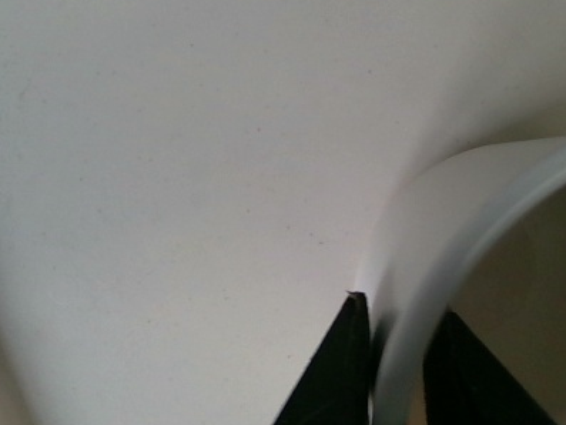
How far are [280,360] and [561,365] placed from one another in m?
0.078

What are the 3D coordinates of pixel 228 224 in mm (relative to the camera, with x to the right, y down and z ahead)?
(-15, 3, 161)

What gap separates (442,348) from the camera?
8.3 centimetres

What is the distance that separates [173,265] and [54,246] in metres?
0.033

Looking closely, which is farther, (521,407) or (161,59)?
(161,59)

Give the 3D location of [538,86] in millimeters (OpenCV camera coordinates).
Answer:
(71, -35, 150)

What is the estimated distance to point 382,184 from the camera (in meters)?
0.156

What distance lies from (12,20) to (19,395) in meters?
0.104

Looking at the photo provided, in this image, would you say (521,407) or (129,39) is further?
(129,39)

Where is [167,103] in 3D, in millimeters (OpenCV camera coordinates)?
(-31, -30, 160)

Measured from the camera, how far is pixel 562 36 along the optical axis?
0.149m

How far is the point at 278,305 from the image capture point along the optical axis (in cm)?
16.1

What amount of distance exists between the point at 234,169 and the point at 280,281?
3.4 centimetres

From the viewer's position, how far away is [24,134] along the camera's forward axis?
6.44 inches

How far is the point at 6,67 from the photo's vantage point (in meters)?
0.163

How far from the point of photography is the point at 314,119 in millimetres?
156

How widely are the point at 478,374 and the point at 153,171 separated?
0.364 ft

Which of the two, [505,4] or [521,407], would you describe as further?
[505,4]

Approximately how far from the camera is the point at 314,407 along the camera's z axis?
7.2 centimetres

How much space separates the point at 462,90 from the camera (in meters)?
0.152

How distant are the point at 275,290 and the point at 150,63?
7.2cm
